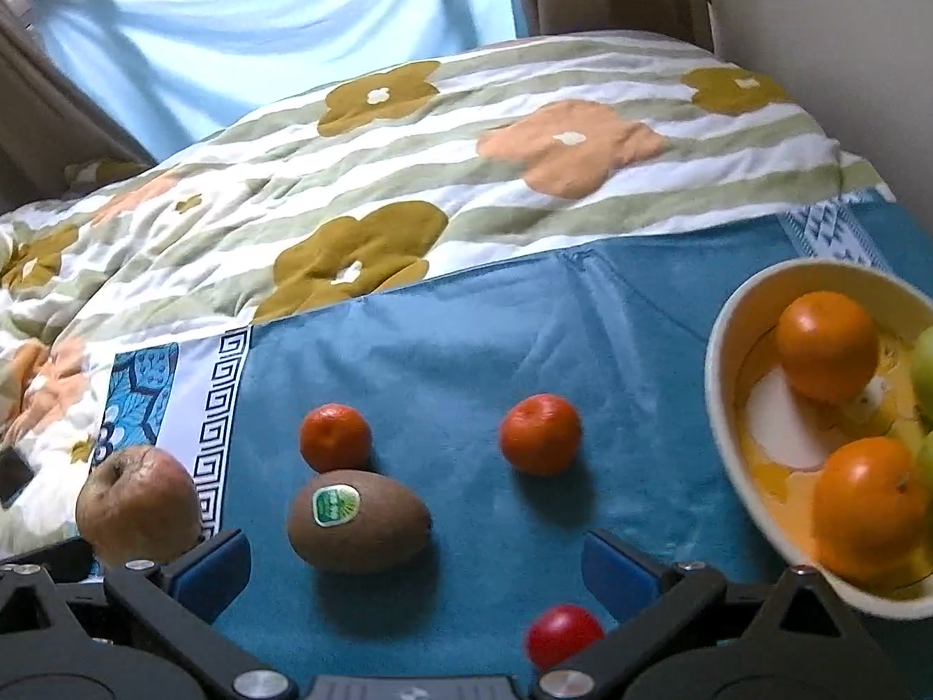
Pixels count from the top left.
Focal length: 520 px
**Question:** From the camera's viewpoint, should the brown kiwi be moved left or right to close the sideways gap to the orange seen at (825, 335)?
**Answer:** right

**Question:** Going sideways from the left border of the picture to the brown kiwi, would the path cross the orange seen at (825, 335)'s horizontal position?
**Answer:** no

